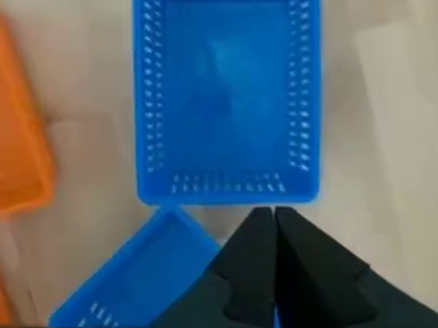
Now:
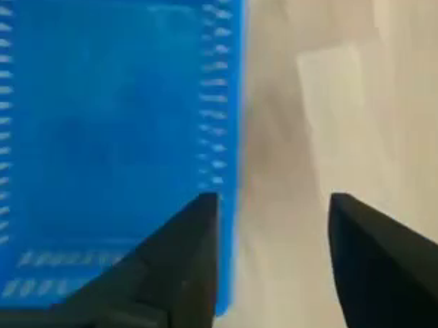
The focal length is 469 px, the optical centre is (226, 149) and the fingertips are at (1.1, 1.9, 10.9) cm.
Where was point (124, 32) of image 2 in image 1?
[236, 25]
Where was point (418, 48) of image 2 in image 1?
out of view
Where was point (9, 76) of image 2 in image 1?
[163, 63]
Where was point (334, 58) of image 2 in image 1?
[383, 34]
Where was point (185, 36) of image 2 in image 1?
[276, 26]
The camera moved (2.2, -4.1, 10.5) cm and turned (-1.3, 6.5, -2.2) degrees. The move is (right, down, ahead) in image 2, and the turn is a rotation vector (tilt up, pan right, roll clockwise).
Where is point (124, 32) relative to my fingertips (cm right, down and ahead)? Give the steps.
Match in image 1: (236, 25)
Lens distortion: small
With the camera's turn undone = (236, 25) rotated by (1.3, -6.5, 2.2) degrees = (188, 13)
Parallax in x = 188 - 124 = 64 px
Pixels from centre = 188 - 226 = -38 px
Depth = (focal length * move right - pixels from centre * move ahead) / parallax = (469 * 2.2 - (-38) * 10.5) / 64 = (1031.8 - (-399)) / 64 = 1430.8 / 64 = 22.4 cm
Right of the camera = (x - centre x) * depth / focal length = (124 - 226) * 22.4 / 469 = -4.9 cm
Down from the camera = (y - centre y) * depth / focal length = (32 - 149) * 22.4 / 469 = -5.6 cm
Offset = (right, down, depth) - fingertips = (-4.9, -5.6, 22.4) - (1.1, 1.9, 10.9) = (-6.0, -7.5, 11.5) cm
Is that point where the fingertips would close? no
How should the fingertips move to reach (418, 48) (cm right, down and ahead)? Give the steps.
Match in image 1: out of view, so can't triangulate
Estimated depth ≈ 25.5 cm
Right of the camera = (x - centre x) * depth / focal length = (418 - 226) * 25.5 / 469 = 10.4 cm
Down from the camera = (y - centre y) * depth / focal length = (48 - 149) * 25.5 / 469 = -5.5 cm
Offset = (right, down, depth) - fingertips = (10.4, -5.5, 25.5) - (1.1, 1.9, 10.9) = (9.3, -7.4, 14.6) cm
Is that point where the fingertips would close? no
